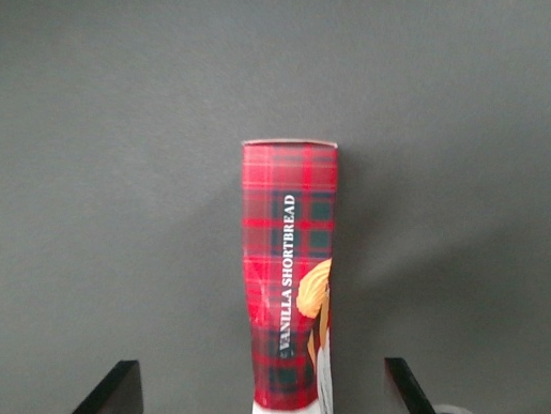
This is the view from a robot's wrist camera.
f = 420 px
Give the depth of the spot at (11, 98) relative to the camera. In centimeters, please. Reply in plain English.
It's roughly 28.6 cm from the lens.
depth from camera for the spot at (163, 341)
In centimeters, please. Reply in plain English.
About 29.7 cm.
Is the separation between the spot at (97, 8) and the camera under 40 cm? Reply YES or NO.
YES
What's the camera's distance to the spot at (500, 9)? In centimeters, please. Reply in plain English.
It's roughly 25.4 cm from the lens.
Straight-line distance, the spot at (163, 341) to the spot at (500, 9)? In centimeters, please. Reply in plain English.
31.1 cm
depth of the spot at (39, 228)
In centimeters, please. Reply in plain English.
Roughly 29.5 cm from the viewpoint.
So is the spot at (119, 54) further from the camera than 60 cm, would you say? Reply YES or NO.
NO
